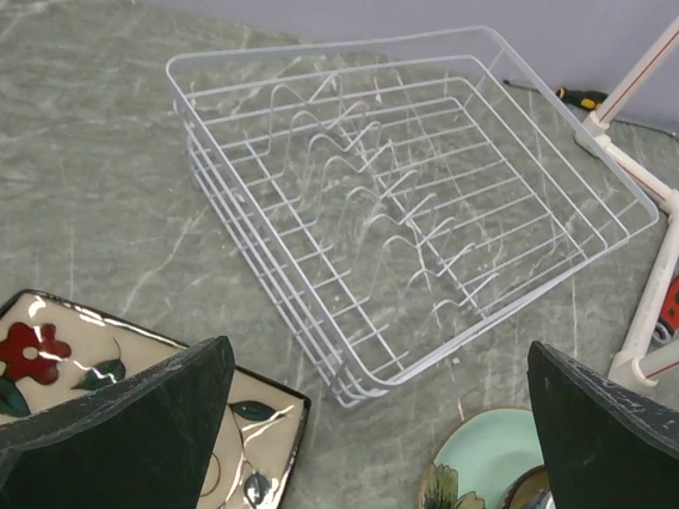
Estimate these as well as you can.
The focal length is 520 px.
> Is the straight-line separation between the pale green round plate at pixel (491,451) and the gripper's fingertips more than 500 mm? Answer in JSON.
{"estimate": false}
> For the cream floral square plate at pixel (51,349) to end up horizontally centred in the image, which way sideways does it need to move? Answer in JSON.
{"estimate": "right"}
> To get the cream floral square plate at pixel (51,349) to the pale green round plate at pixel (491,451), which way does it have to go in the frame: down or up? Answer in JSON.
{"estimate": "down"}
